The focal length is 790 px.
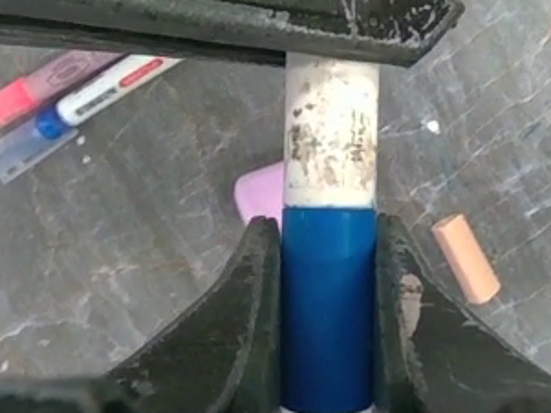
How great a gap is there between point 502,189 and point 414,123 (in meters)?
0.038

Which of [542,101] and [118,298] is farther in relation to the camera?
[118,298]

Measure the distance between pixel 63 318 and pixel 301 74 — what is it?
9.17 inches

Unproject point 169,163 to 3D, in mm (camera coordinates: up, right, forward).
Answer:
(17, -39, 299)

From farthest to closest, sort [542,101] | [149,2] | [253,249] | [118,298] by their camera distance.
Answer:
[118,298]
[542,101]
[253,249]
[149,2]

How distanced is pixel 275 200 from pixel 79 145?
0.275 ft

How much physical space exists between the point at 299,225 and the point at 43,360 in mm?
241

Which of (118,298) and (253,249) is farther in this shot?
(118,298)

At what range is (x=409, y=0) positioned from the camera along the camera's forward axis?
4.56 inches

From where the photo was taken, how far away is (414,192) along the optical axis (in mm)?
279

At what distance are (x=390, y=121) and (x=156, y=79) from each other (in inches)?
3.45

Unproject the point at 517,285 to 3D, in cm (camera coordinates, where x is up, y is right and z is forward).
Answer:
(-2.8, 8.6, 27.8)

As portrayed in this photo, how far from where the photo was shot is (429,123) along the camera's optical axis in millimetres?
271

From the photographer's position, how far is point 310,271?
11.9 cm

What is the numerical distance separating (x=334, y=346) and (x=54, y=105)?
20.6cm

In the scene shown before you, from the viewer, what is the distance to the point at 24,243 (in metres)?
0.323

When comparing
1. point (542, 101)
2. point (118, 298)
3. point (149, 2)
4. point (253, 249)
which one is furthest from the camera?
point (118, 298)

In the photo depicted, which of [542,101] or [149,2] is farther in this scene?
[542,101]

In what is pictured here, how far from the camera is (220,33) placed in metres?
0.103

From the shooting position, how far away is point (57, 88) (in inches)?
11.59

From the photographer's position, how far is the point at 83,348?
327 mm

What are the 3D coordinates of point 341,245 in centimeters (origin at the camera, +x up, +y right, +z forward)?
(-0.6, 1.0, 11.9)

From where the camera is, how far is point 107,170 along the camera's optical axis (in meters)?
0.306
